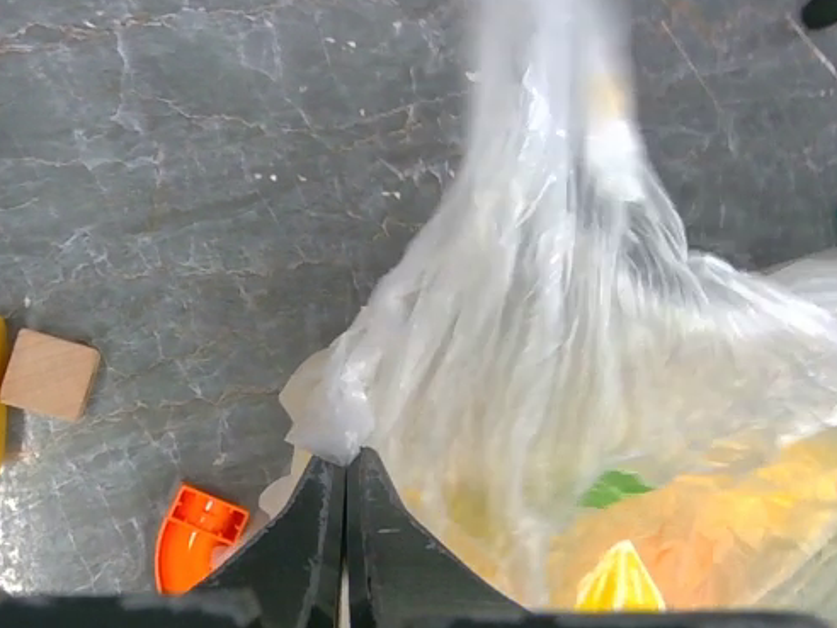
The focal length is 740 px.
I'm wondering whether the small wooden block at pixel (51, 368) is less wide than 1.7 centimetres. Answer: Nope.
